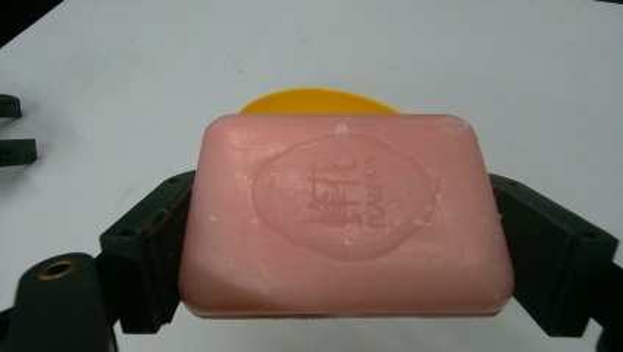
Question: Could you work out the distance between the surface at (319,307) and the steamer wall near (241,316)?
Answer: Not in frame

